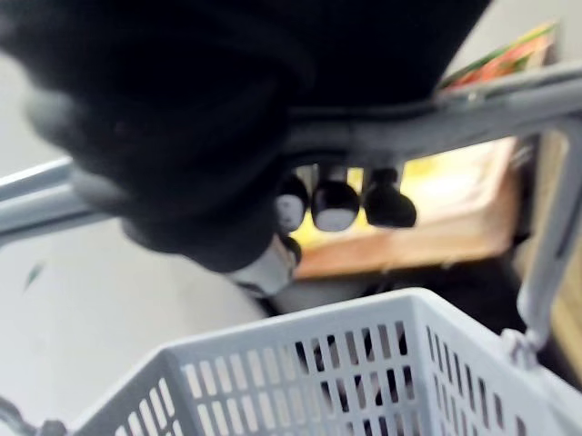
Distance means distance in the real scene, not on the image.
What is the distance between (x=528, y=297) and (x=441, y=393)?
16.7 cm

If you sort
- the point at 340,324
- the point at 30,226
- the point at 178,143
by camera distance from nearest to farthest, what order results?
1. the point at 178,143
2. the point at 30,226
3. the point at 340,324

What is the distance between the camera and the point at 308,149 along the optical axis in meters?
0.07

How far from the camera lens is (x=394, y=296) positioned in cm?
24.7

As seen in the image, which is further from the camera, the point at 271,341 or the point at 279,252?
the point at 271,341

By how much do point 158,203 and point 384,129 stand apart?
0.06 metres

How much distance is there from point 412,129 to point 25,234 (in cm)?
11.7

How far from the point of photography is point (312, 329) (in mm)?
255

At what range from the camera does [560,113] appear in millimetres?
60

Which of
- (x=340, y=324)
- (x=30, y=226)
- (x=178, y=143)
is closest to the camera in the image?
(x=178, y=143)

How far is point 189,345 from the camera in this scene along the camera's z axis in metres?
0.26

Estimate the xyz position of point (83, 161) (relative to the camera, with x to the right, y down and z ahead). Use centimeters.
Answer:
(-4.4, -1.5, 6.1)

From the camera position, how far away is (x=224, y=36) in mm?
53

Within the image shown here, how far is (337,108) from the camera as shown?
7.4cm

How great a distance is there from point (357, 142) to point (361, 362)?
0.25 metres

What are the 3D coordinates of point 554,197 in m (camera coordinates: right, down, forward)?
(0.077, -0.009, 0.077)

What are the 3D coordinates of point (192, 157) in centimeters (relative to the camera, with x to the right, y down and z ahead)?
(-2.1, -1.6, 6.3)

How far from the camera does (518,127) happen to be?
0.220ft

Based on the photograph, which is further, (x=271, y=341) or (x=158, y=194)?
(x=271, y=341)

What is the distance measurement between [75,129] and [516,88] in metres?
0.10

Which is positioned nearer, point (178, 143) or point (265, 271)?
point (178, 143)

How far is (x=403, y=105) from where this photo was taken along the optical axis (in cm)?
6.9

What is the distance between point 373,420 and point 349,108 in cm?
29.3
